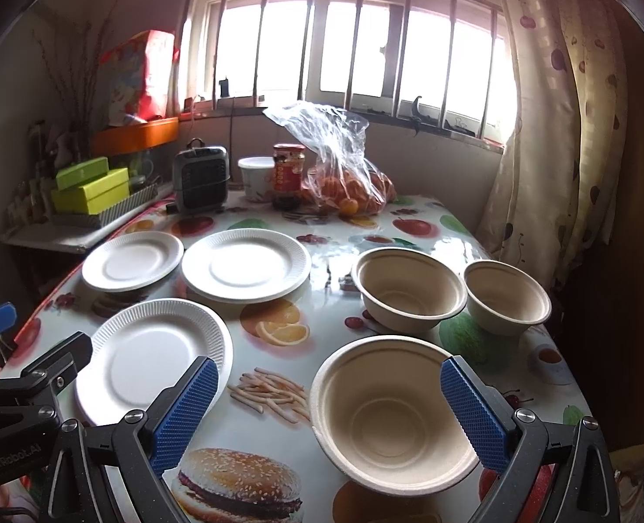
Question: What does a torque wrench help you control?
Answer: How tightly a fastener is turned

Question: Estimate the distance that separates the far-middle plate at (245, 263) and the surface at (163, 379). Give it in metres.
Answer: Around 0.197 metres

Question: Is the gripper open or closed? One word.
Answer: Open

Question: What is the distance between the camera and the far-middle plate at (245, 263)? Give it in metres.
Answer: Around 0.361 metres

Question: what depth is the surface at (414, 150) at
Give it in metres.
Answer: Around 0.702 metres

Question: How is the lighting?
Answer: Bright daylight from the window washes out the view outside and leaves the room's edges dim.

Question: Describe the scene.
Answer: A table with a food-print cloth stands below a barred window, set with white plates and beige bowls. A clear plastic bag, a jar and a small dark device sit toward the back. Black gripper jaws with blue pads reach in from the bottom of the view.

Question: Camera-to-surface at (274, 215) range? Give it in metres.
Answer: Around 0.524 metres

